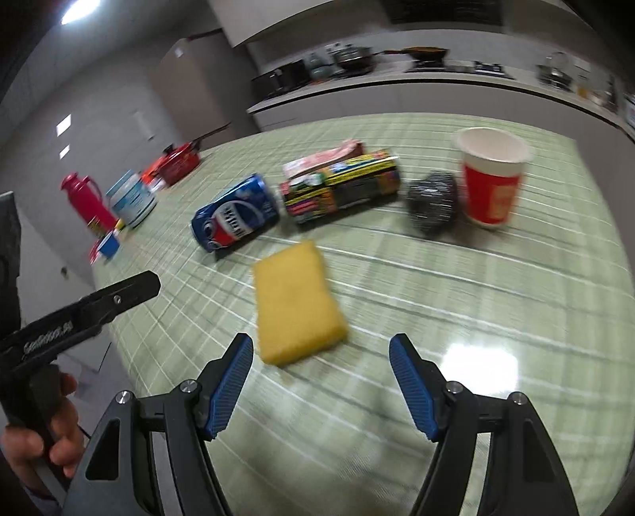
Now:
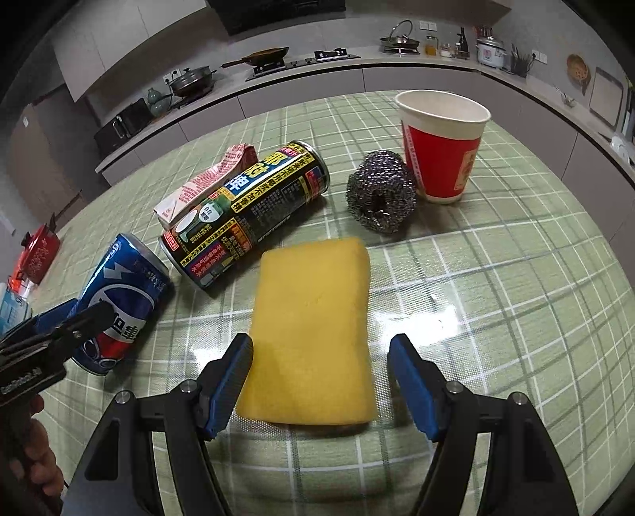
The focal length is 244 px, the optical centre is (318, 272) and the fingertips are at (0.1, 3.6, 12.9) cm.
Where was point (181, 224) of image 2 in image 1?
[295, 180]
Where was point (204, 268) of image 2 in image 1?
[299, 211]
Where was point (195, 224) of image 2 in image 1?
[303, 183]
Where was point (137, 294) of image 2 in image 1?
[253, 213]
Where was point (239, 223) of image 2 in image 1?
[330, 191]
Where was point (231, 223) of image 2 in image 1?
[325, 190]
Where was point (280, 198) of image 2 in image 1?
[361, 184]
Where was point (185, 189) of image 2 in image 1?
[307, 160]
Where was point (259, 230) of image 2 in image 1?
[342, 200]
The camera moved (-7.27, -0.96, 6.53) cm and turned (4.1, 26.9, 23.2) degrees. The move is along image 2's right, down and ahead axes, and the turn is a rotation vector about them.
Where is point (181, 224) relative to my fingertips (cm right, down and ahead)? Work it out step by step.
Match in image 1: (295, 180)
Lens distortion: too large to triangulate
Depth ~ 13.6 cm
Right of the camera ~ -8.8 cm
Down from the camera ~ -3.1 cm
From the fingertips = (right, down, depth) - fingertips = (-8.8, -3.1, 13.6) - (0.1, 3.6, 12.9) = (-8.9, -6.7, 0.7) cm
Would closing now pinch that exact spot? no
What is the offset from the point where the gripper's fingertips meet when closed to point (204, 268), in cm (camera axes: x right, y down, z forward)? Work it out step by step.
Match in image 1: (299, 211)
Lens distortion: too large to triangulate
Depth ~ 14.3 cm
Right of the camera ~ -7.3 cm
Down from the camera ~ -0.2 cm
From the fingertips = (right, down, depth) - fingertips = (-7.3, -0.2, 14.3) - (0.1, 3.6, 12.9) = (-7.4, -3.8, 1.4) cm
Would closing now pinch that exact spot? no
